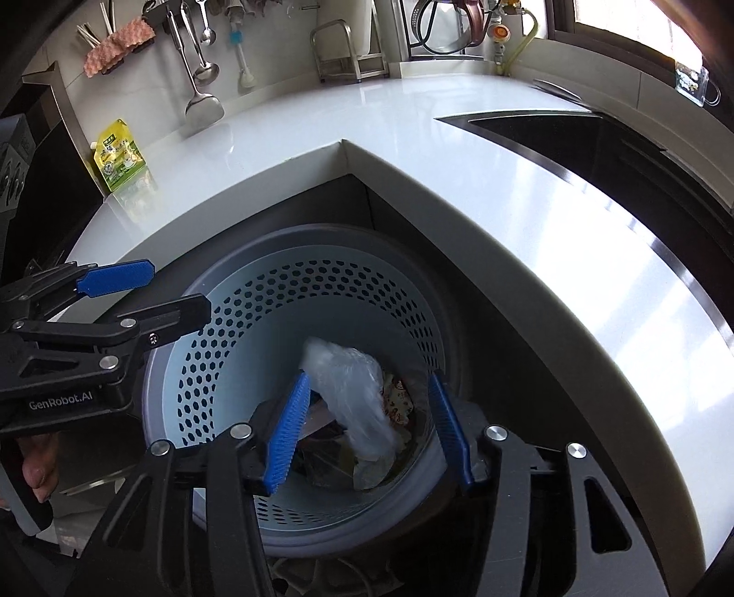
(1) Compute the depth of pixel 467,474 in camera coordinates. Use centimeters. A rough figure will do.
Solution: 6 centimeters.
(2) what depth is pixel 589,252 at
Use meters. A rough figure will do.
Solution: 0.10 meters.
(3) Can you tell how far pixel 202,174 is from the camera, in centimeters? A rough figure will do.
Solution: 25 centimeters.
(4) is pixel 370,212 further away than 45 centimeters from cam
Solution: No.
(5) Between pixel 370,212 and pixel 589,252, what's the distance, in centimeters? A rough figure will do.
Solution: 23 centimeters.
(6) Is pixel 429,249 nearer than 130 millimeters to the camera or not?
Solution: No.
